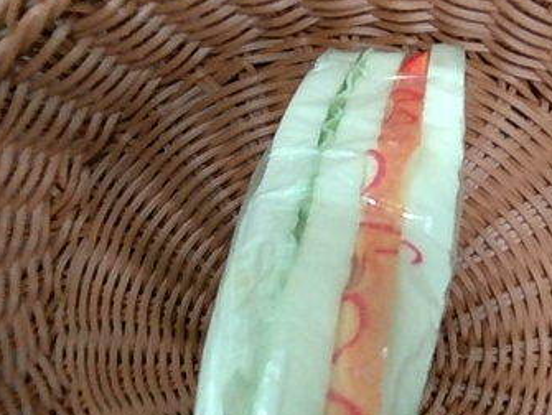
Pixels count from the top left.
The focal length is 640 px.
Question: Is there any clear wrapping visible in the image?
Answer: Yes, there is clear wrapping in the image.

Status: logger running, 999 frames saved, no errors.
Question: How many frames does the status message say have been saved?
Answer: The status message says 999 frames have been saved.

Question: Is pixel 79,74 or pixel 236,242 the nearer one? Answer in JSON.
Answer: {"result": "pixel 236,242"}

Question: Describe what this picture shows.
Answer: A sandwich with white bread and green and orange-red layers, in a clear wrapper, sits in a brown woven basket.

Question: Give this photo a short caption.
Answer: Wrapped sandwich in a woven basket

